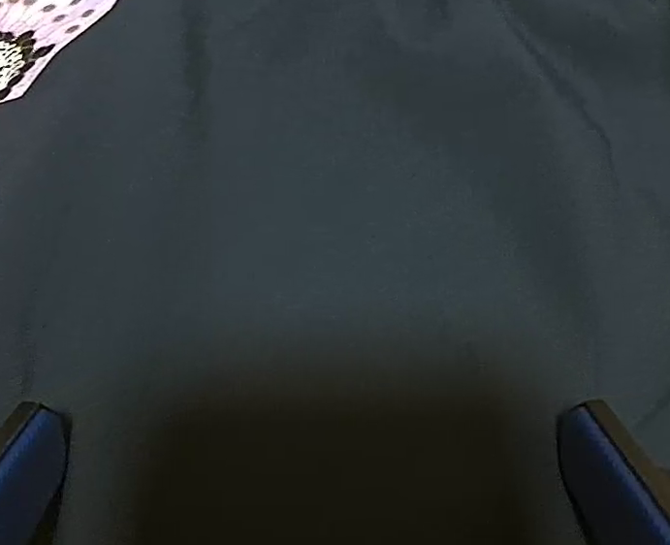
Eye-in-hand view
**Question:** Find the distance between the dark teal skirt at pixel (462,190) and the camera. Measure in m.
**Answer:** 0.14 m

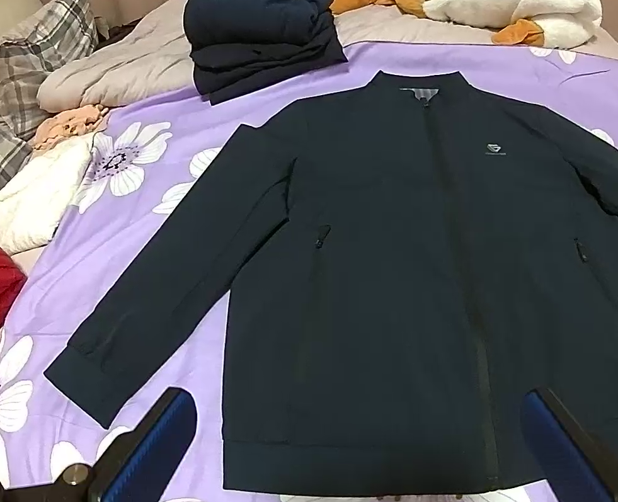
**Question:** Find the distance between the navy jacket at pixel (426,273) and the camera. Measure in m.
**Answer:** 0.40 m

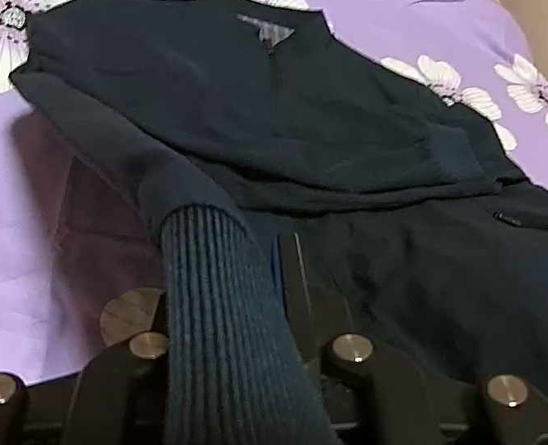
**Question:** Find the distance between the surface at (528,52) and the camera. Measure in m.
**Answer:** 0.94 m

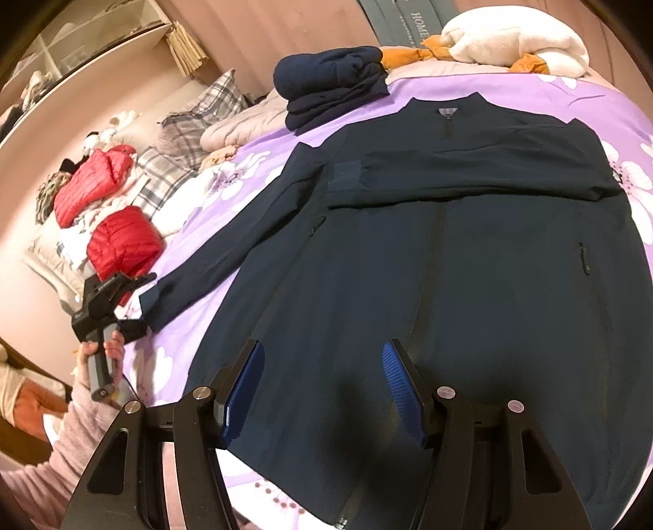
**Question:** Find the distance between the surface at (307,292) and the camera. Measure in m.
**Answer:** 0.26 m

